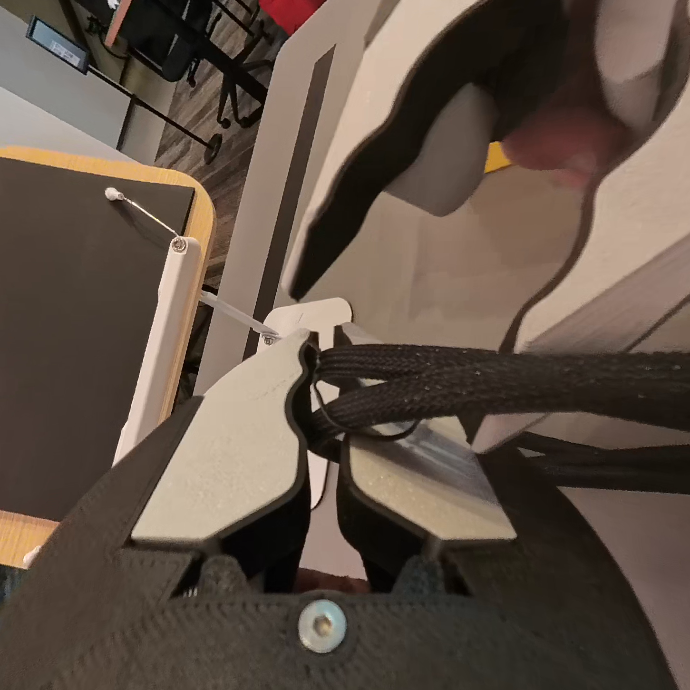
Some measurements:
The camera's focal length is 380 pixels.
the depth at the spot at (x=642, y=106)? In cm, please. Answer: 9.2 centimeters
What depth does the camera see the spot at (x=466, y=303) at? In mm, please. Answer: 315 millimeters
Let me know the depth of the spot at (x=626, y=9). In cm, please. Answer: 8.8 centimeters
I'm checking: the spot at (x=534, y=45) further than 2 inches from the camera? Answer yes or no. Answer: Yes
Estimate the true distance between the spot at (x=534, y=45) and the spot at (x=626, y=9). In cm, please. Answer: 2.0 centimeters
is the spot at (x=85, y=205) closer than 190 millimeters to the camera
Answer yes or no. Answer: No
